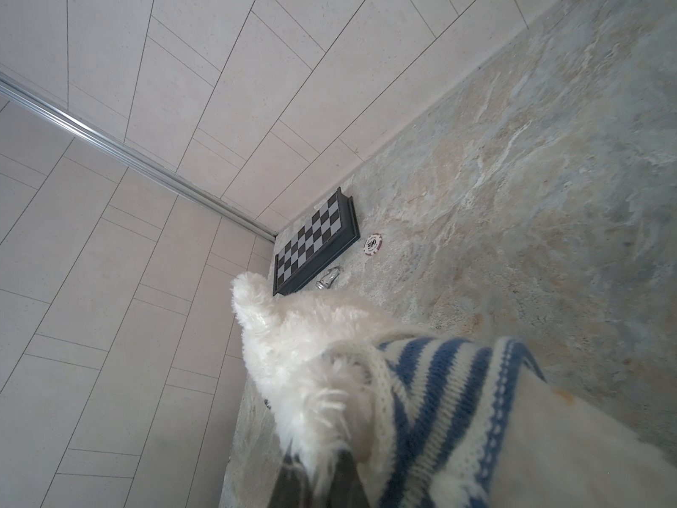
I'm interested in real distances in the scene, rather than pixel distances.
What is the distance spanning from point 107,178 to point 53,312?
323 mm

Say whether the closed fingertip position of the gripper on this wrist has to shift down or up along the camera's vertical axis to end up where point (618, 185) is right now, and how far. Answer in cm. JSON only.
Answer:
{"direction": "up", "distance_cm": 11.4}

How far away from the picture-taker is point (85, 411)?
0.505 metres

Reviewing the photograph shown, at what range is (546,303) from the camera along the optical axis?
28.9 centimetres

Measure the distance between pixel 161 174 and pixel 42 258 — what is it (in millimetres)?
317

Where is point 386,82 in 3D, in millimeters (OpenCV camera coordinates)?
(86, -294, 559)

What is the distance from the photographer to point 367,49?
1.698 feet

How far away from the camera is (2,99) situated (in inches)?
22.96

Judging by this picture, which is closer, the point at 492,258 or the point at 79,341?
the point at 492,258

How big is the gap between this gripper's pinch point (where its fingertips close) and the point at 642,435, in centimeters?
26.1

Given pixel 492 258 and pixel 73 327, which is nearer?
pixel 492 258

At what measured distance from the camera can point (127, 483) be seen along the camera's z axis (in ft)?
1.671

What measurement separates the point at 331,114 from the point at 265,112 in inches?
5.53

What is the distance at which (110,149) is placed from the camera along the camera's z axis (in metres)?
0.680

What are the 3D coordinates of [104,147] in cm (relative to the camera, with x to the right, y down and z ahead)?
(-58.4, -24.9, 67.4)

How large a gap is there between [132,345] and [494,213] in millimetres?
734

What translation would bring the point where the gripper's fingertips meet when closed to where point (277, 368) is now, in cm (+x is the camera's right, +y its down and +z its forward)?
(-2.6, 0.6, 6.9)

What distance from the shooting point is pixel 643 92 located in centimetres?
31.3

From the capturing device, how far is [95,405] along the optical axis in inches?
20.38

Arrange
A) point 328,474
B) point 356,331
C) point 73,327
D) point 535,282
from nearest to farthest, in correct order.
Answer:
point 328,474 → point 356,331 → point 535,282 → point 73,327

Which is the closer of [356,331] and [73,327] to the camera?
[356,331]

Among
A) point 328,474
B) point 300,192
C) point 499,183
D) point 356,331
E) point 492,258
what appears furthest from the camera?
point 300,192

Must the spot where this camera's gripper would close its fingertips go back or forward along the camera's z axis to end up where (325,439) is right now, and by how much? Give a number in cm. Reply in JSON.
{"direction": "back", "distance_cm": 1.8}

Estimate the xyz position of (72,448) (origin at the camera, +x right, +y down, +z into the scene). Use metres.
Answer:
(-0.509, 0.345, 0.474)

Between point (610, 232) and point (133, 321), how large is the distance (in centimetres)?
80.6

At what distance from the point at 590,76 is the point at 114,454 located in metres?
0.932

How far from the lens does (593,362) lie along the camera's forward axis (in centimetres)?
24.7
